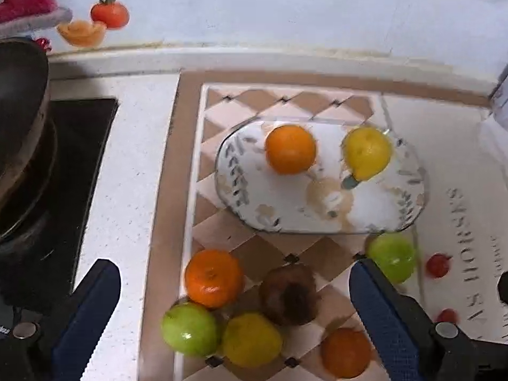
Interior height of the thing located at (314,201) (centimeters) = 2
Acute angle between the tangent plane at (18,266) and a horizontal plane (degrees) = 1
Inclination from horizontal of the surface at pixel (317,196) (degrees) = 1
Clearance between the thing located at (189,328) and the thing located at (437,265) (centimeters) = 26
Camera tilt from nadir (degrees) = 27
